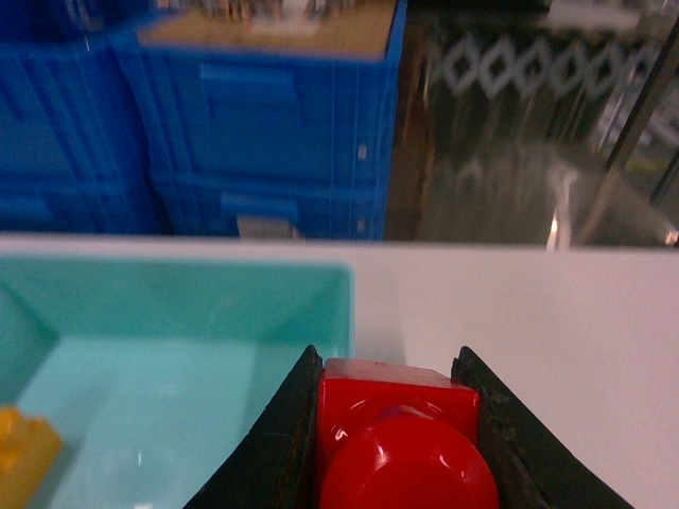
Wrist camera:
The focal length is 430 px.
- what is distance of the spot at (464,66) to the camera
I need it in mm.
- ~1315 mm
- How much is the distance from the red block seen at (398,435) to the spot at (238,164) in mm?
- ~523 mm
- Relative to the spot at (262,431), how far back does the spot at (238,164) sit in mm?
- ~474 mm
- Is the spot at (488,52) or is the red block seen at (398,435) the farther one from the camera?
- the spot at (488,52)
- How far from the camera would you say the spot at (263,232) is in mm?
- ~605 mm
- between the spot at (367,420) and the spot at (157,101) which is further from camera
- the spot at (157,101)
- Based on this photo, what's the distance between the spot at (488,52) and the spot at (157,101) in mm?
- ~1125 mm
